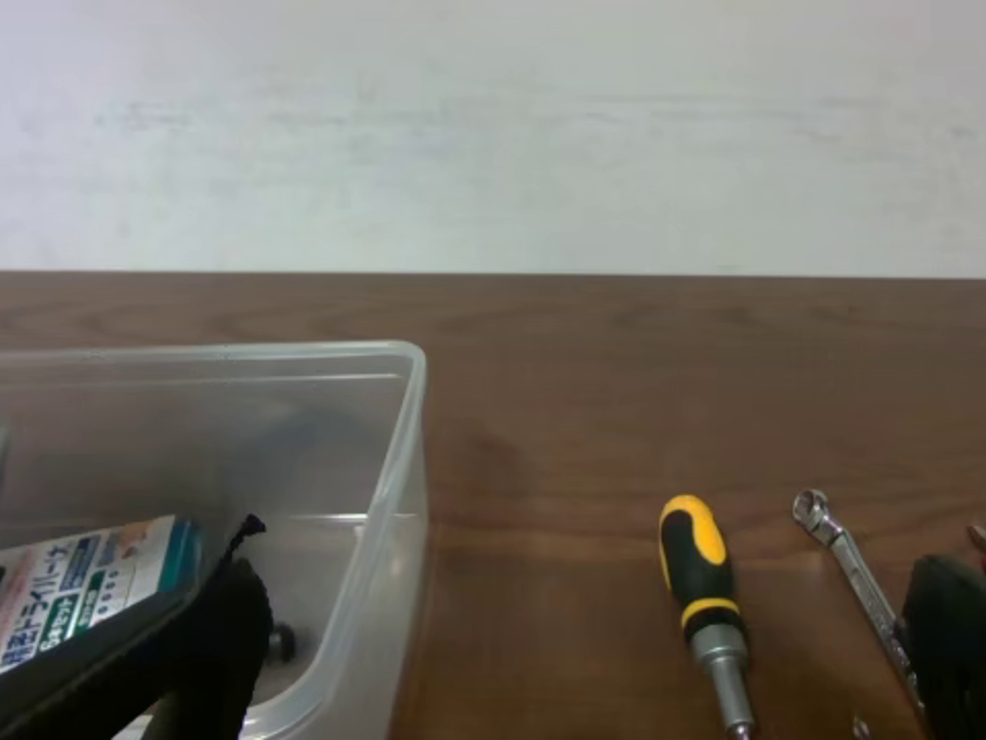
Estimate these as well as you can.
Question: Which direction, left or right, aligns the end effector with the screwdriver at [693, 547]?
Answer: Relative to my fingers, the screwdriver at [693, 547] is on my right.

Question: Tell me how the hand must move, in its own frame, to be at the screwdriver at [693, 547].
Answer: Measured from the fingertips in gripper coordinates, the screwdriver at [693, 547] lies 0.048 m to the right, 0.120 m down and 0.159 m forward.

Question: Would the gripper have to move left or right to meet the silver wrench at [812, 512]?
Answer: From the hand's current position, the silver wrench at [812, 512] is to the right.

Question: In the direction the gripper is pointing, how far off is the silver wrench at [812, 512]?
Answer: Depth-wise, along the approach, the silver wrench at [812, 512] lies in front of the fingers by 0.207 m.

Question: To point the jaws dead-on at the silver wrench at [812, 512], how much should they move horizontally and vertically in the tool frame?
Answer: The sideways and vertical offset from the gripper's axis to the silver wrench at [812, 512] is 0.117 m to the right and 0.137 m down.

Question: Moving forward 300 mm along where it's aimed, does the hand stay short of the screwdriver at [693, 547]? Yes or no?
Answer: No

